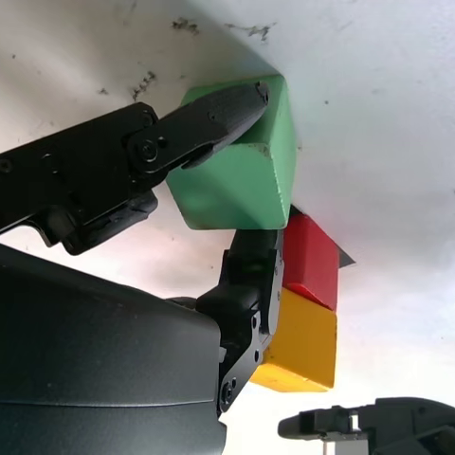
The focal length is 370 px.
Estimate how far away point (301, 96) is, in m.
0.17
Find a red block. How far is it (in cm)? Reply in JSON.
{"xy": [310, 253], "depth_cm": 22.2}
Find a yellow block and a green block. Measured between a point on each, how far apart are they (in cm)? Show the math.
Yellow block: pixel (300, 354), depth ~ 20.0 cm
Green block: pixel (239, 190), depth ~ 14.5 cm
Gap in the image plane ~ 9.2 cm
Depth gap = 20.0 - 14.5 = 5.5 cm
Straight-line distance = sqrt(gap in the image plane**2 + depth gap**2) = sqrt(9.2**2 + 5.5**2) = 10.7 cm
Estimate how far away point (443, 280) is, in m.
0.26
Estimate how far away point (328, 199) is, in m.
0.22
